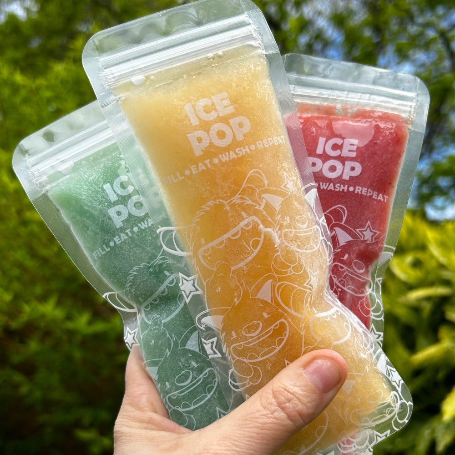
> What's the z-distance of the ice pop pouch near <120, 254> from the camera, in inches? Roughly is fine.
12 in.
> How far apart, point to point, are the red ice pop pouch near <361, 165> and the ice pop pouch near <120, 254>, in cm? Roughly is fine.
12 cm.
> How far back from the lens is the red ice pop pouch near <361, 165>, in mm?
307 mm.
